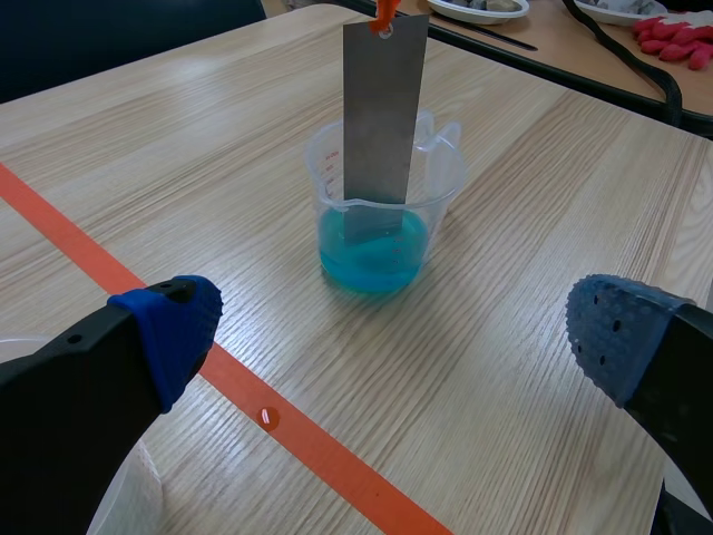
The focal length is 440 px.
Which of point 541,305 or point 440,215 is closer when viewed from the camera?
point 440,215

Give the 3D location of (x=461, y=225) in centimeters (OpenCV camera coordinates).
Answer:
(8.2, -4.1, 35.3)

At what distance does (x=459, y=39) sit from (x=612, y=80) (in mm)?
213

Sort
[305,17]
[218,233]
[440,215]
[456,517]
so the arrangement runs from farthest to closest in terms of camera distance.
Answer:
[305,17] > [218,233] > [440,215] > [456,517]

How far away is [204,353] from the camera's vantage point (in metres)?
0.109

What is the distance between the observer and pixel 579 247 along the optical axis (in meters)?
0.348

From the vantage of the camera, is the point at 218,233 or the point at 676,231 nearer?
the point at 218,233

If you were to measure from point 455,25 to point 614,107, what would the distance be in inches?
10.65

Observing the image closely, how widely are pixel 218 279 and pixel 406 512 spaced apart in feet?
0.603

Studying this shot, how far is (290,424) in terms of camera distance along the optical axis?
23.5 centimetres

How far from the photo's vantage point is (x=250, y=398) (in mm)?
243

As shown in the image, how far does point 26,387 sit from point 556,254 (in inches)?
13.58

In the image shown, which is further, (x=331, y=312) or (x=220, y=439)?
(x=331, y=312)

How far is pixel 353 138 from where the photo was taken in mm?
230

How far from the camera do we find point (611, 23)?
0.715 meters

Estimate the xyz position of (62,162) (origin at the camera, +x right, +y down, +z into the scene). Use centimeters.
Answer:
(-24.8, -9.6, 36.2)

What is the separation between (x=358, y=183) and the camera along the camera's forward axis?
0.250 meters

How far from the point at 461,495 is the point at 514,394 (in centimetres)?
6.9

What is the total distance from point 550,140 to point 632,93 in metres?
0.194

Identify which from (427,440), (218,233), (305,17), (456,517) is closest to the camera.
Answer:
(456,517)

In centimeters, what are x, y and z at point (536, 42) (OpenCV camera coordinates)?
(25.9, -34.3, 63.5)

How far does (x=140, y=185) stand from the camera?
35.1cm

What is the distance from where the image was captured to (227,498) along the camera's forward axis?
0.209m
